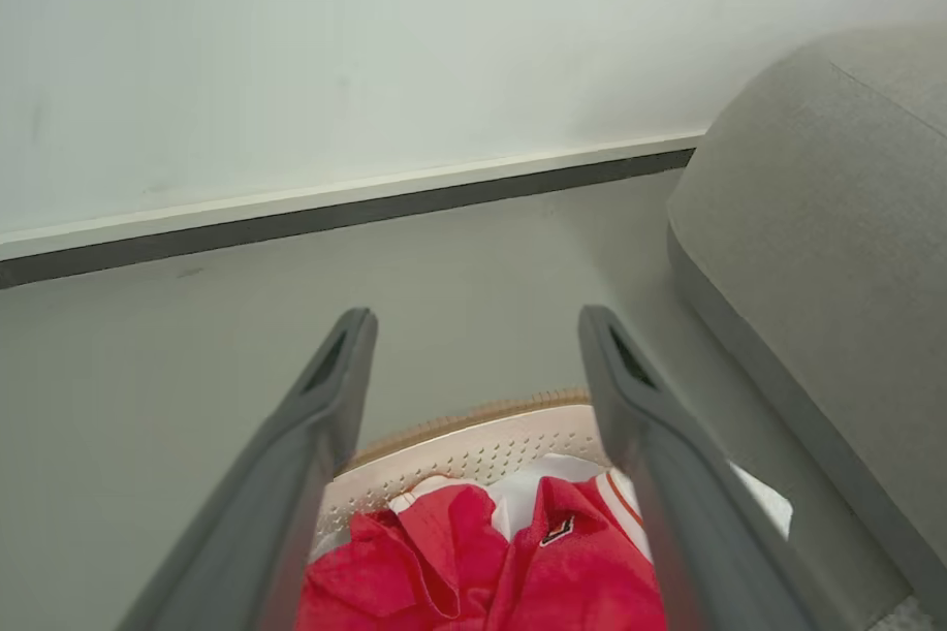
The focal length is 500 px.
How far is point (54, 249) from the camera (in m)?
0.526
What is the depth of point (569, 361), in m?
0.574
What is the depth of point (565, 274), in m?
0.663
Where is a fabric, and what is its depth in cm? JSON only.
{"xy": [900, 203], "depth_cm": 35.9}
